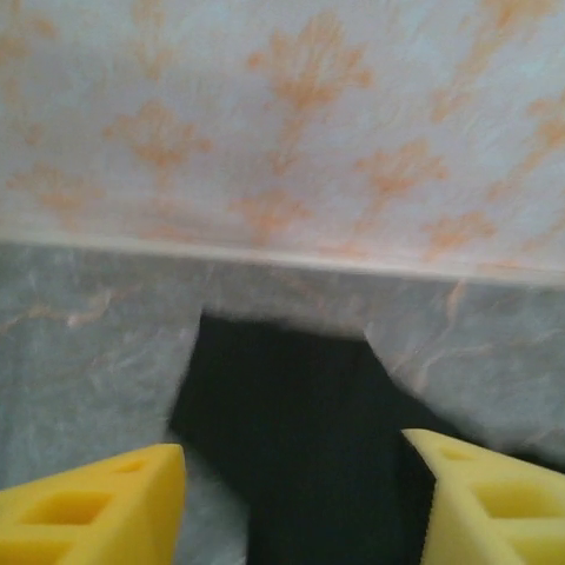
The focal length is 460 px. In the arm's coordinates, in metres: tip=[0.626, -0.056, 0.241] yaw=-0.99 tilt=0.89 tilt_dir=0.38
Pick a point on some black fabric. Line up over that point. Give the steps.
Black fabric: pixel (299, 400)
Where the gripper would land: (211, 477)
Gap right in the image: about 0.055 m
Gap up in the image: about 0.047 m
Image right, in the arm's axes = (cos(yaw), sin(yaw)) = (cos(-0.99), sin(-0.99)) = (0.549, -0.836)
Image up, in the arm's axes = (-sin(yaw), cos(yaw)) = (0.836, 0.549)
Move = gap right * image right + gap up * image up = 0.055 * (0.549, -0.836) + 0.047 * (0.836, 0.549) = (0.069, -0.020) m
Target = tip + move = (0.626, -0.056) + (0.069, -0.020) = (0.695, -0.076) m
Distance to move = sqrt(0.069^2 + (-0.020)^2) = 0.072 m
Lined up to begin with (within 0.02 m)? 0.072 >= 0.02, so no
